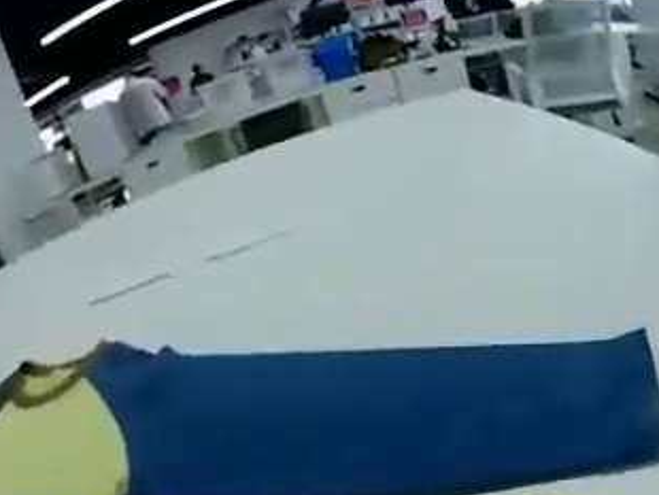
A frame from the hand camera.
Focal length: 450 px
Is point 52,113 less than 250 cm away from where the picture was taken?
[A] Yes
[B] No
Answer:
B
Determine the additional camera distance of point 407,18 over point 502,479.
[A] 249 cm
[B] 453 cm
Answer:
B
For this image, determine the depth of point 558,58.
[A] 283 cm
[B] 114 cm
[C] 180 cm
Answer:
C
